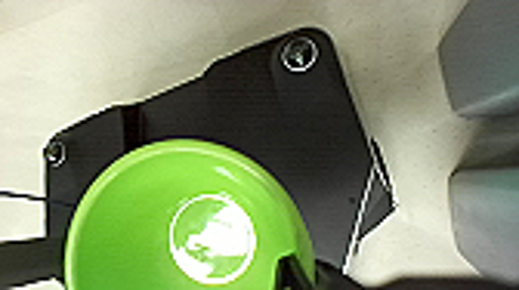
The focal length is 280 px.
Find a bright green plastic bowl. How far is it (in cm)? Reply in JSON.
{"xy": [186, 223], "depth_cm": 17.4}
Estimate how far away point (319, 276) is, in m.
0.119
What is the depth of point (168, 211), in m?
0.173
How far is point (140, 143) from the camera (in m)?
0.576
